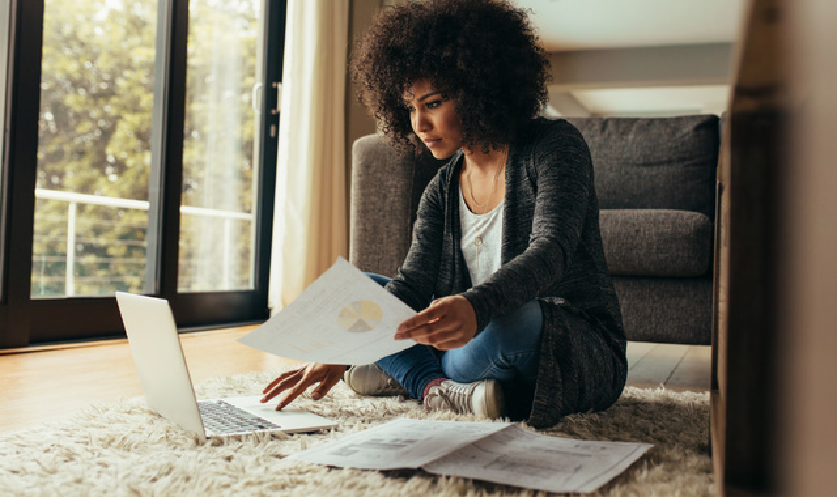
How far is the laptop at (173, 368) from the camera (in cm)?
103.9
